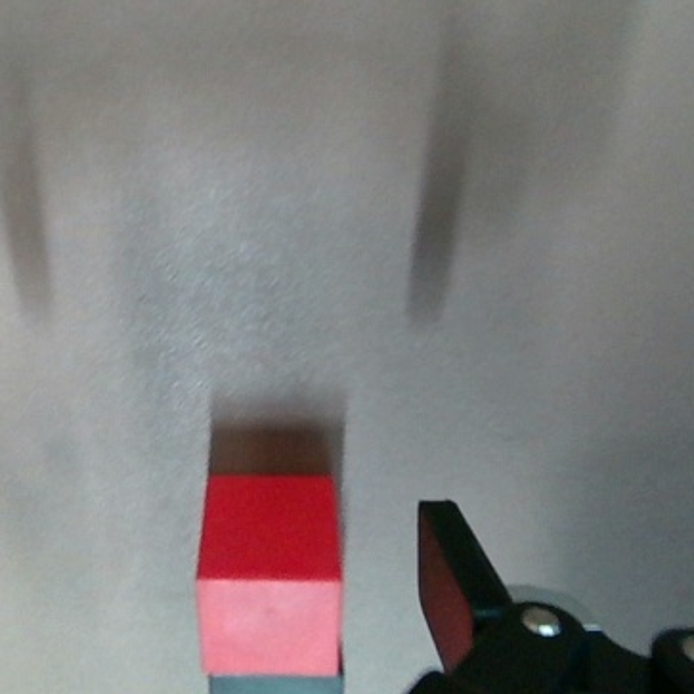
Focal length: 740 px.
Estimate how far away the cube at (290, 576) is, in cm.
17.5
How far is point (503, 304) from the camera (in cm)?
18.0
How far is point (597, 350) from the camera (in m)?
0.18
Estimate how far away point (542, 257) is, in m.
0.17
